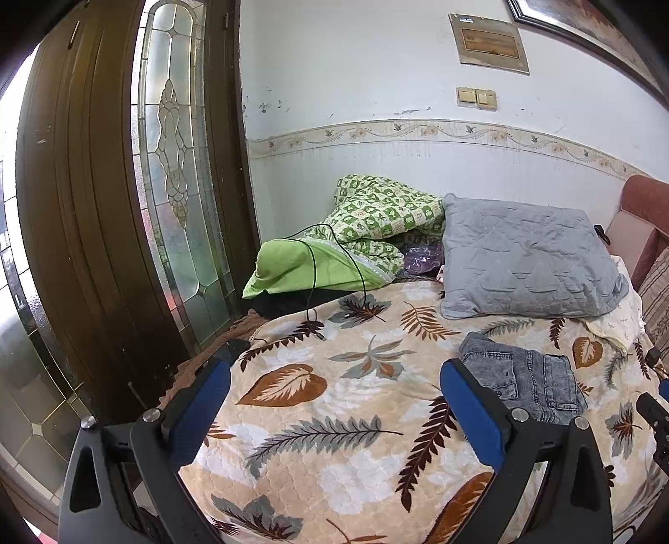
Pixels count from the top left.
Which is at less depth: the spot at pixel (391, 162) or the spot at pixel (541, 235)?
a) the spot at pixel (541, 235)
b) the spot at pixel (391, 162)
a
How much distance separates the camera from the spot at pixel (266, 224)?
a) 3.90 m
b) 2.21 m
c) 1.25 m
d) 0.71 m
c
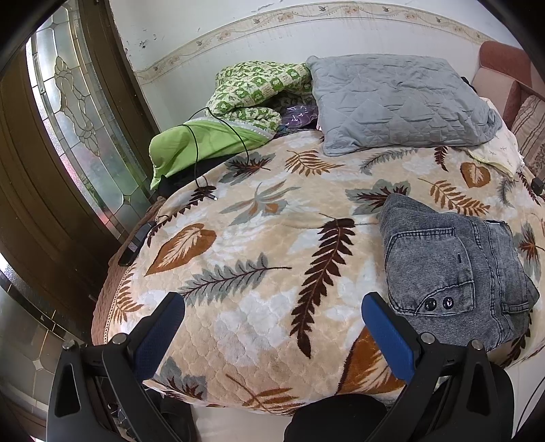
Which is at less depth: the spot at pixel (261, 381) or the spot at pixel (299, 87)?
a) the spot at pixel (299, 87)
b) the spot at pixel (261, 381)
b
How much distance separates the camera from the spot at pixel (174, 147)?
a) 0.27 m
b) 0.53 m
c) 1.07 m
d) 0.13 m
b
